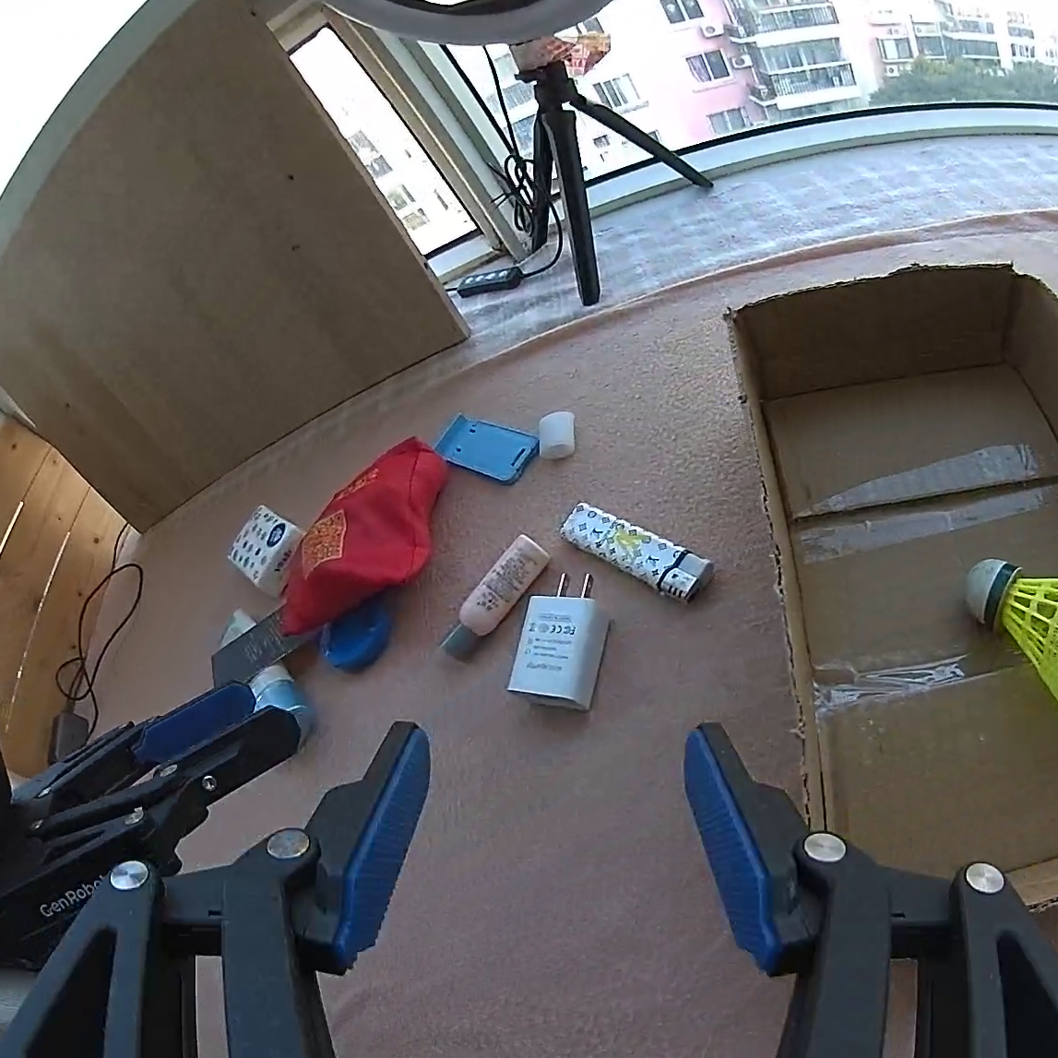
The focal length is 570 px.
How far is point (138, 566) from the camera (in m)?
0.579
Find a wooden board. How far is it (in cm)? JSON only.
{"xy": [206, 275], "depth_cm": 38.0}
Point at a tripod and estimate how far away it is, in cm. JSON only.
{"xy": [553, 141], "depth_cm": 32.4}
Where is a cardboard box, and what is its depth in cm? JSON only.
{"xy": [938, 421], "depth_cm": 22.8}
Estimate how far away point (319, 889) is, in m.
0.069
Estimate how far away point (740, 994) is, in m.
0.169
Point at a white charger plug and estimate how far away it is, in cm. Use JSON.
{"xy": [564, 633], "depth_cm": 25.0}
